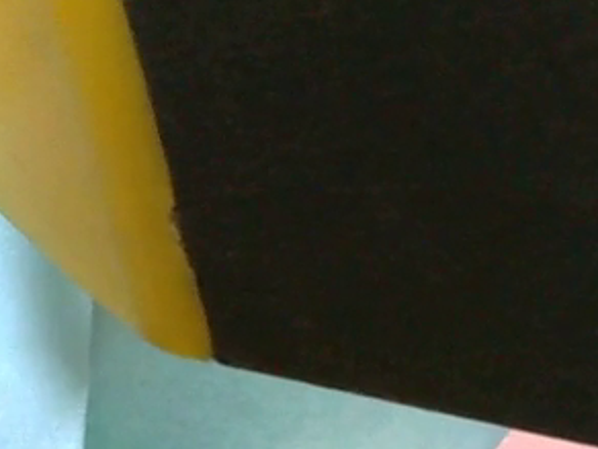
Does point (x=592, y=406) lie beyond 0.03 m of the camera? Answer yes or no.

yes

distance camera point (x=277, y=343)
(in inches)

2.3 in

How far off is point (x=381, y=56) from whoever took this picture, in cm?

4.8 cm

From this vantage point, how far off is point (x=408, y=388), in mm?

58 mm

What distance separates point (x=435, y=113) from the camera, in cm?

4.9 cm

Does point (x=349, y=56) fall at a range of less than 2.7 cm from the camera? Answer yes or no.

no

